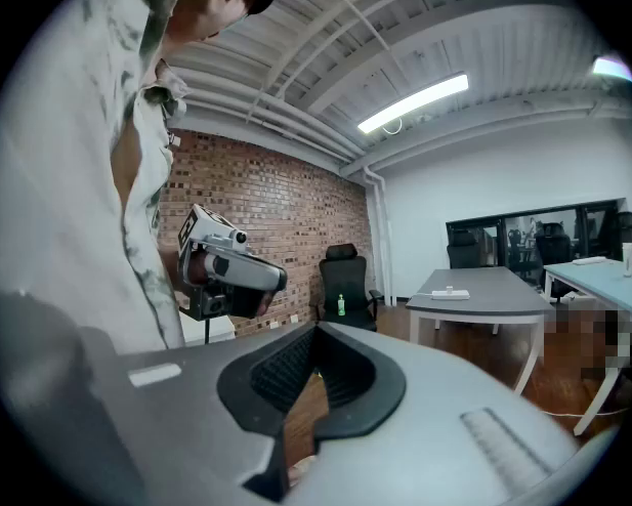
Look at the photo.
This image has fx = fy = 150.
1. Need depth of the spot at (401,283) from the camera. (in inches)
96.2in
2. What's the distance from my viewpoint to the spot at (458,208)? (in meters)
1.713m
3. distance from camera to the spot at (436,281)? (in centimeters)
107.8cm
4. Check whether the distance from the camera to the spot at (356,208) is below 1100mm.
no
